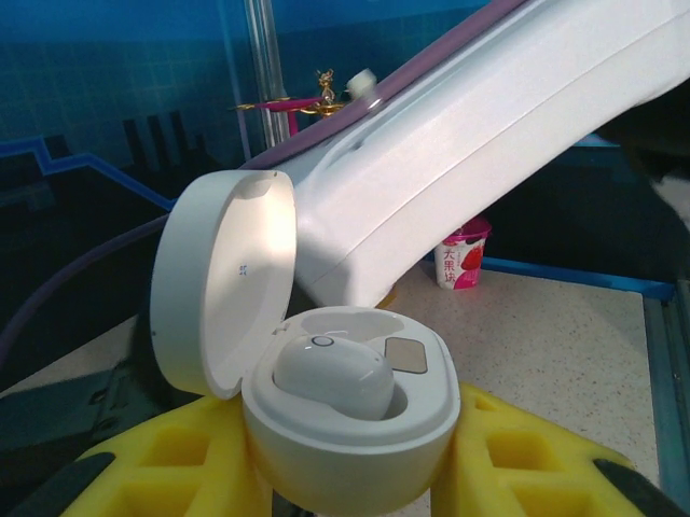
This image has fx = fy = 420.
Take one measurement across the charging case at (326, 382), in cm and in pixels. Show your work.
True size ~ 5.8 cm
Edge pixels: (169, 216), (426, 488)
Apparent size = sqrt((426 - 169)**2 + (488 - 216)**2) = 374 px
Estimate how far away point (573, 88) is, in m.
0.15
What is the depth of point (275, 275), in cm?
10.0
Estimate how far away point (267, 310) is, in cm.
9.7
